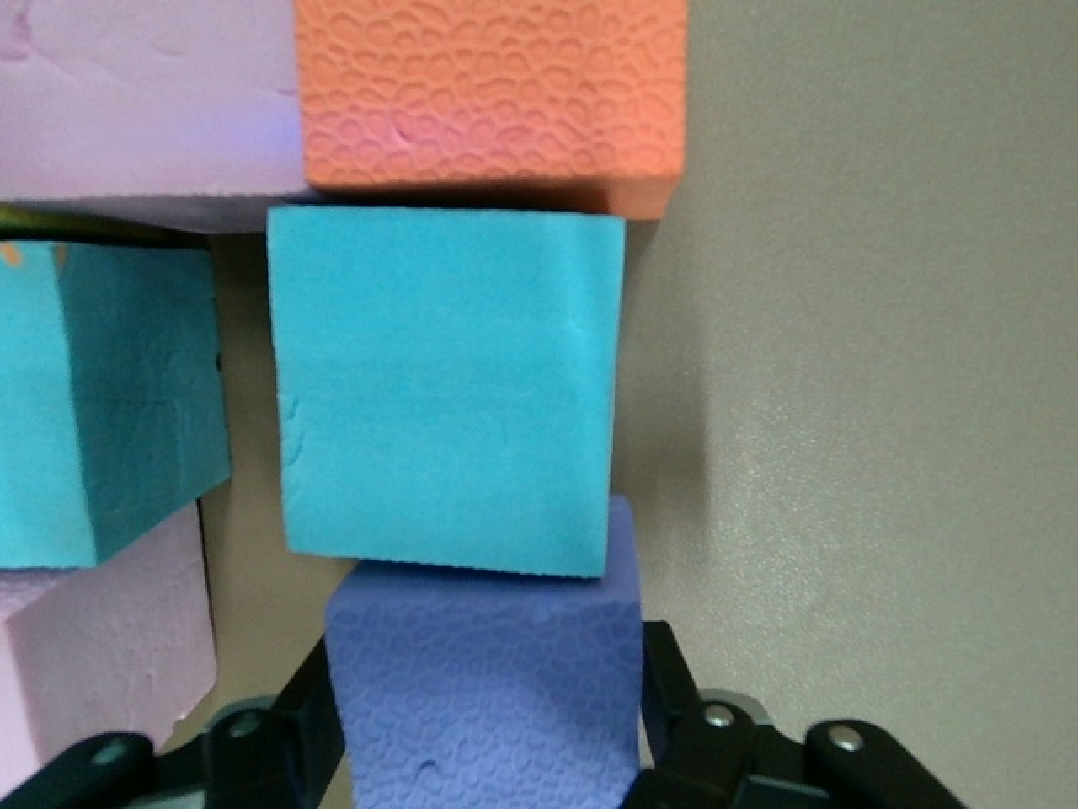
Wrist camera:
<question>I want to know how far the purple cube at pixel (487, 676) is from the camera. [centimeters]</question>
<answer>It's roughly 12.3 centimeters from the lens.</answer>
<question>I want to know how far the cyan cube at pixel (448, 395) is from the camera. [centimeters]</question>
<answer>It's roughly 10.7 centimeters from the lens.</answer>
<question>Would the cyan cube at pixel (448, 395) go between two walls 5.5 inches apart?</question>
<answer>Yes</answer>
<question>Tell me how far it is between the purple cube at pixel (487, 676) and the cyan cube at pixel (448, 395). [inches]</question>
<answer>approx 2.2 inches</answer>
